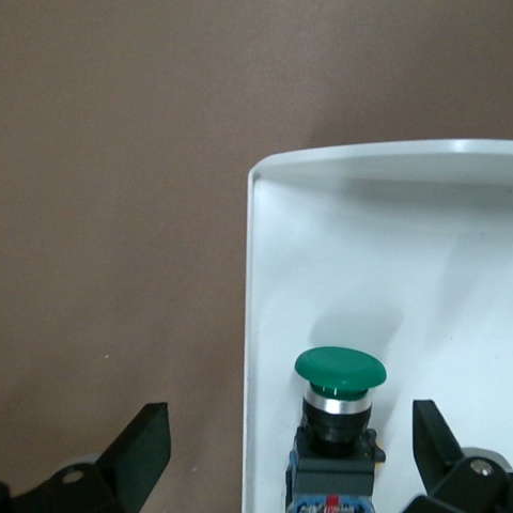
**To line the hand up with the green button @ x=340, y=373, how far left or right, and how far up or down in centimetres? Roughly is fine.**
Right 2 centimetres, up 1 centimetre.

